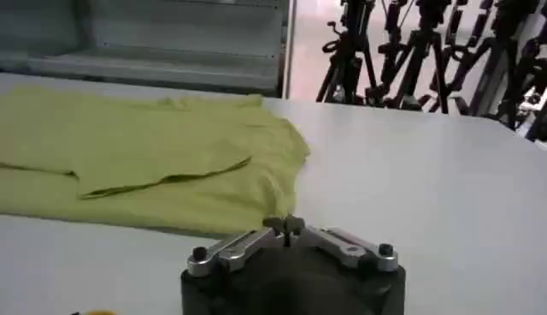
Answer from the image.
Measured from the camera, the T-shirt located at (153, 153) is 329 mm away.
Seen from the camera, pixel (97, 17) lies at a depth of 1255 mm.
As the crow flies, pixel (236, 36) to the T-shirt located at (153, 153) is 1067 mm.
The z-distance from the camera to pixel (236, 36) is 1244 mm.
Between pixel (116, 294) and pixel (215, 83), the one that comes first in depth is pixel (116, 294).
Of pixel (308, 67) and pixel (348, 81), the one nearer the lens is pixel (348, 81).
